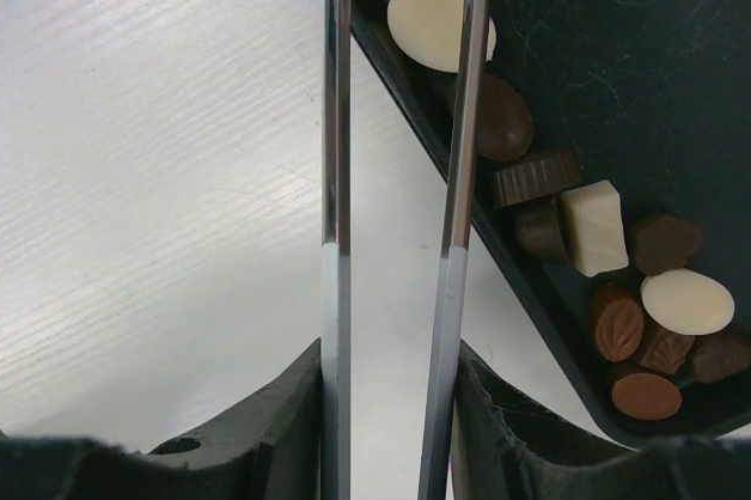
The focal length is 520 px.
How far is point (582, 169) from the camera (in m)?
0.213
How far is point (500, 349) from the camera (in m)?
0.250
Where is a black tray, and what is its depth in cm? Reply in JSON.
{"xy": [722, 102], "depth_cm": 20.2}
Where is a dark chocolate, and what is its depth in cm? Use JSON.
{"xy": [543, 174], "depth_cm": 19.3}
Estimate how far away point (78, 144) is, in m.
0.216
